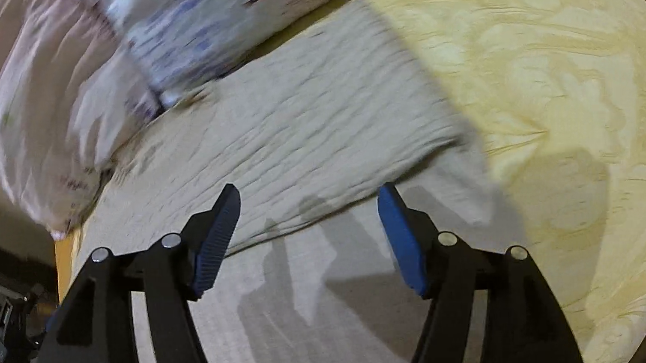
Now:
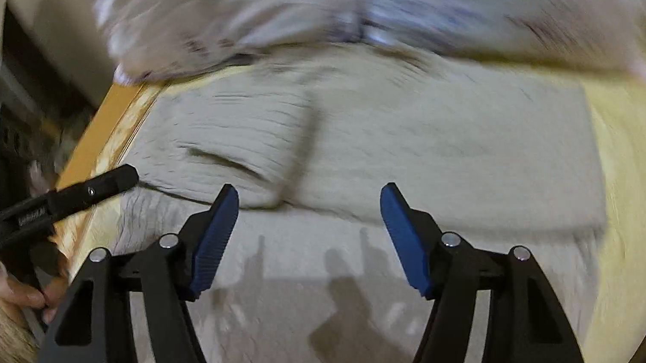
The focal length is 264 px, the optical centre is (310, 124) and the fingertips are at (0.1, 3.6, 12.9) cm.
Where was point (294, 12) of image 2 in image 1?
[106, 120]
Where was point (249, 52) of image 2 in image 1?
[107, 167]
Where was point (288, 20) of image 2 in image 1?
[108, 128]
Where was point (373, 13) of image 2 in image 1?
[155, 81]
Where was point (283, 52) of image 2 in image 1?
[124, 153]
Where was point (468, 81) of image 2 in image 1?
[243, 85]
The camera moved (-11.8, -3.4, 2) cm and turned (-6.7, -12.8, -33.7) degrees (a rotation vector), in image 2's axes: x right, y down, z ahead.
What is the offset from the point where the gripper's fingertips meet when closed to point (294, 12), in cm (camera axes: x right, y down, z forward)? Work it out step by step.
In image 1: (106, 120)
Lens distortion: too large to triangulate
Depth ≈ 26.3 cm
Right of the camera ≈ -1.7 cm
Down from the camera ≈ -11.9 cm
Offset = (right, down, depth) − fingertips = (-1.7, -11.9, 26.3) − (0.1, 3.6, 12.9) = (-1.8, -15.5, 13.4) cm
Between the fingers? no
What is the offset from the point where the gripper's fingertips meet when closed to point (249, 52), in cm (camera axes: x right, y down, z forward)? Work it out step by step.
In image 1: (107, 167)
Lens distortion: too large to triangulate
Depth ≈ 32.3 cm
Right of the camera ≈ -7.8 cm
Down from the camera ≈ -9.3 cm
Offset = (right, down, depth) − fingertips = (-7.8, -9.3, 32.3) − (0.1, 3.6, 12.9) = (-7.9, -12.9, 19.4) cm
Between the fingers? no
